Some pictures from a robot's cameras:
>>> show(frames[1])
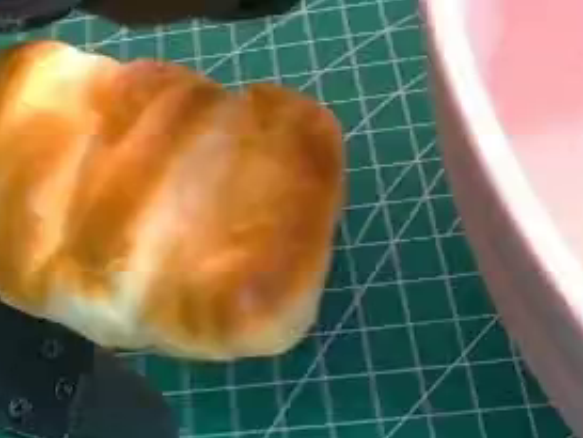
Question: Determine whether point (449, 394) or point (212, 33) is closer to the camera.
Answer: point (449, 394)

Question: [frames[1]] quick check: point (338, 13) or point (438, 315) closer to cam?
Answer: point (438, 315)

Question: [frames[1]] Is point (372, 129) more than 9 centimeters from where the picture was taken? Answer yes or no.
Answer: Yes.

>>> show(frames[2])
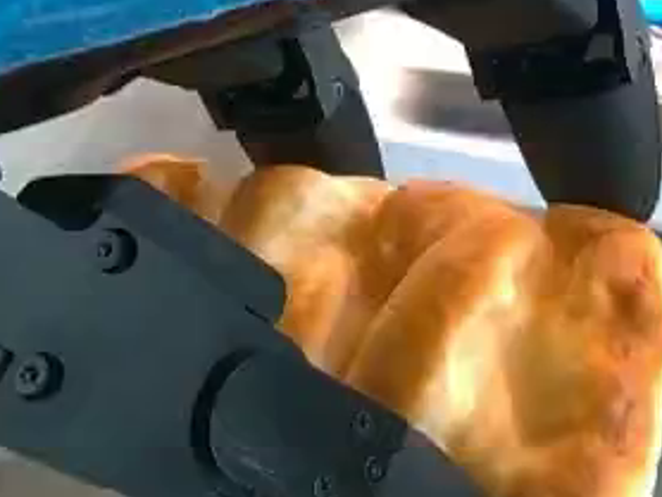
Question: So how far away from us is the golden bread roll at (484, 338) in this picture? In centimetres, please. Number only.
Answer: 13.3

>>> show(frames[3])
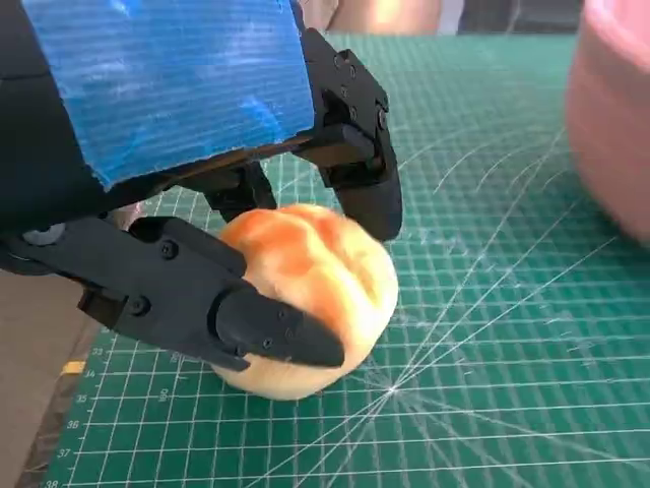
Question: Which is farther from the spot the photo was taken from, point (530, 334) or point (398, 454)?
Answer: point (530, 334)

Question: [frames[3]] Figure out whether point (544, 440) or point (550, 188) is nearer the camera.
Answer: point (544, 440)

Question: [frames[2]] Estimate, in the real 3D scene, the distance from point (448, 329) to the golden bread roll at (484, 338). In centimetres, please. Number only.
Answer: 0.7

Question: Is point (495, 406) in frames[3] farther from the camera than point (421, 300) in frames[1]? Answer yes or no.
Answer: No.

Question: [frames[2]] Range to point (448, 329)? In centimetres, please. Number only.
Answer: 13.0

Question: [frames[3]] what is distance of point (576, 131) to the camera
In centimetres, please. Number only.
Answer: 19.4

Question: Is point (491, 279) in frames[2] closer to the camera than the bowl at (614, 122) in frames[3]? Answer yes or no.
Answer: Yes.

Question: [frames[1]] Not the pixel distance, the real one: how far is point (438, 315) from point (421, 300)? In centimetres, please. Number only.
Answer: 0.5

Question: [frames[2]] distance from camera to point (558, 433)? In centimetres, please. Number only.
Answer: 13.3

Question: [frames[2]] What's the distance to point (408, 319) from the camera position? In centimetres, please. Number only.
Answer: 13.1

